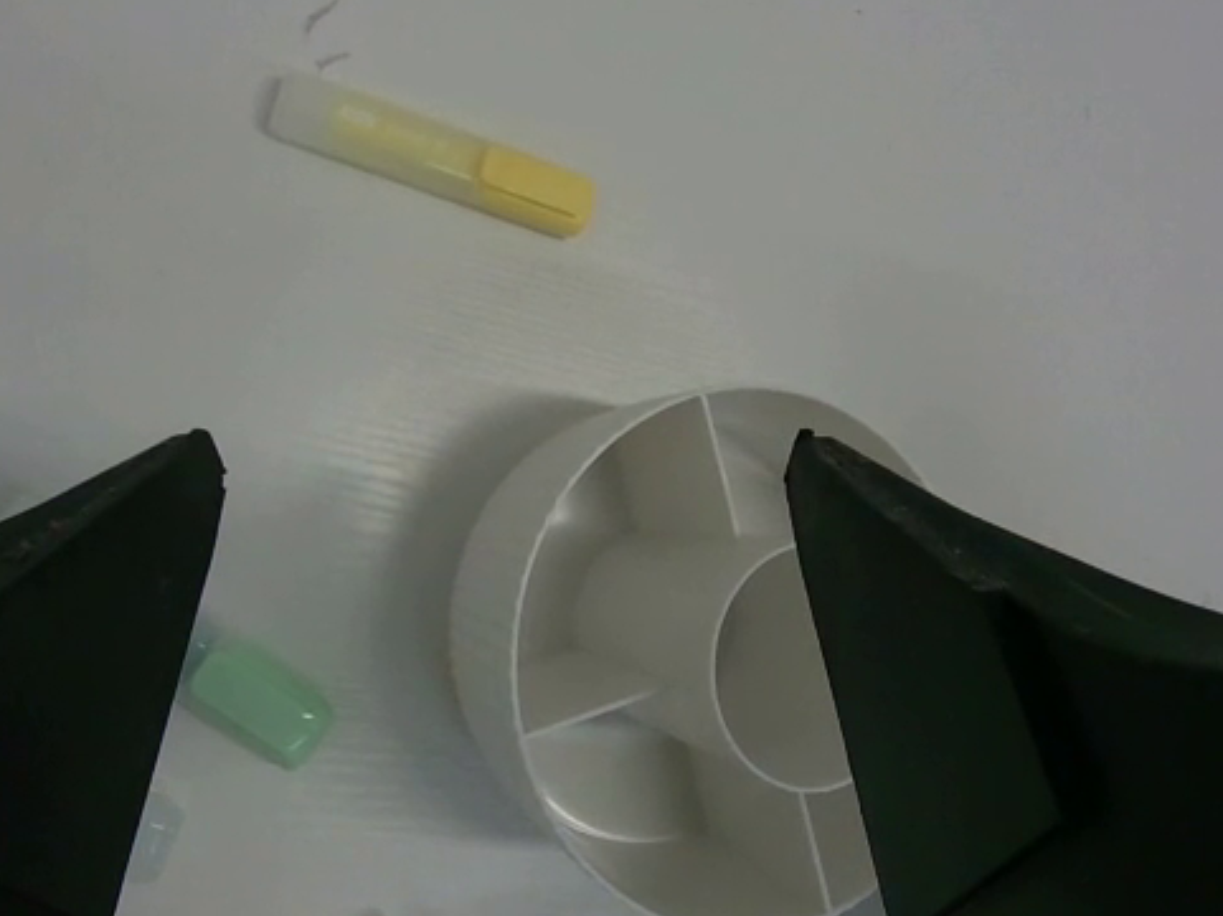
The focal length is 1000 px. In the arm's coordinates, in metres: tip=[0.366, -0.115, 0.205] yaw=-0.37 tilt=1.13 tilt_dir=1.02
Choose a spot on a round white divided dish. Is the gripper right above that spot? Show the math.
Round white divided dish: at (640, 671)
Going straight down, the gripper lands at: (309, 516)
Offset right in the picture ≈ 0.082 m
Offset up in the picture ≈ -0.045 m
Picture right, in the arm's axes = (cos(yaw), sin(yaw)) = (cos(-0.37), sin(-0.37)) = (0.932, -0.362)
Picture up, in the arm's axes = (-sin(yaw), cos(yaw)) = (0.362, 0.932)
Move = offset right × picture right + offset up × picture up = 0.082 × (0.932, -0.362) + (-0.045) × (0.362, 0.932) = (0.060, -0.072) m
New position = tip + move = (0.366, -0.115) + (0.060, -0.072) = (0.426, -0.187) m
Length of the move = √(0.060² + (-0.072)²) = 0.094 m
Lined up (within 0.02 m)? 0.094 ≥ 0.02, so no
